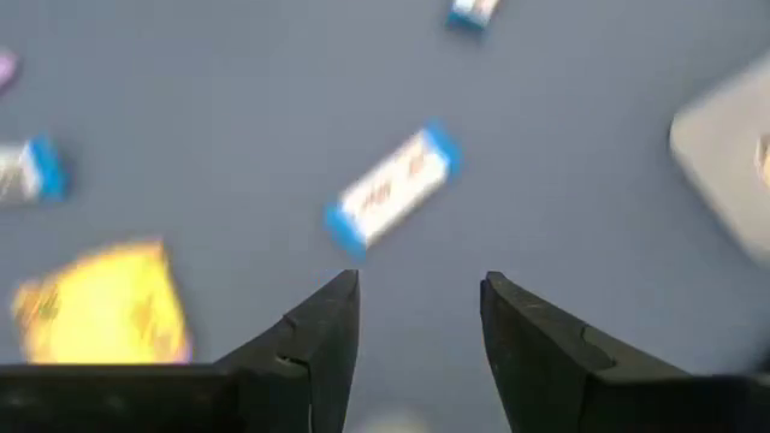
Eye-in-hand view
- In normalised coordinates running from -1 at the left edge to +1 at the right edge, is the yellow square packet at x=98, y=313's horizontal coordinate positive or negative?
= negative
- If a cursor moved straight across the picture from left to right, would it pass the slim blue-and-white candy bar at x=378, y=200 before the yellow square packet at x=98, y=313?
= no
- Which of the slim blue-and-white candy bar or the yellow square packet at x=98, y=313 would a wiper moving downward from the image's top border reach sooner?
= the slim blue-and-white candy bar
